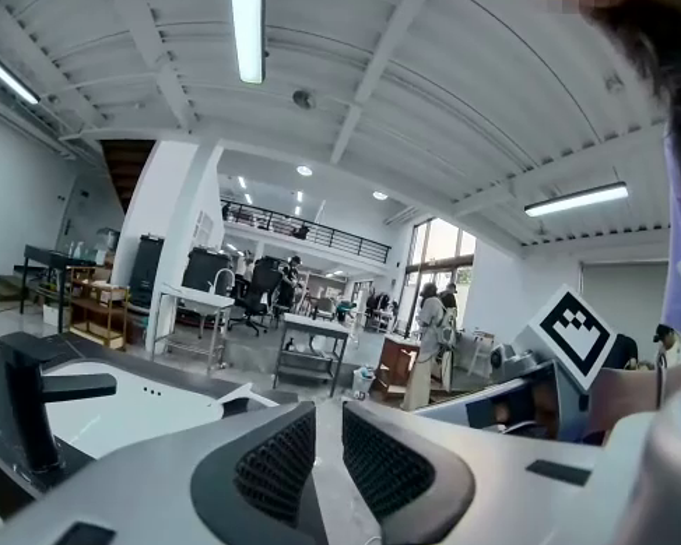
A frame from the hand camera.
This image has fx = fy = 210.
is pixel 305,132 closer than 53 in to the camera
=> no
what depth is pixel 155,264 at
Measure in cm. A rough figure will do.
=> 216 cm
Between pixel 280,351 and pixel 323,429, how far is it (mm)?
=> 926 mm
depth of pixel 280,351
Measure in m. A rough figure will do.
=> 2.10 m
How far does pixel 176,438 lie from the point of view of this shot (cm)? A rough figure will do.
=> 6 cm
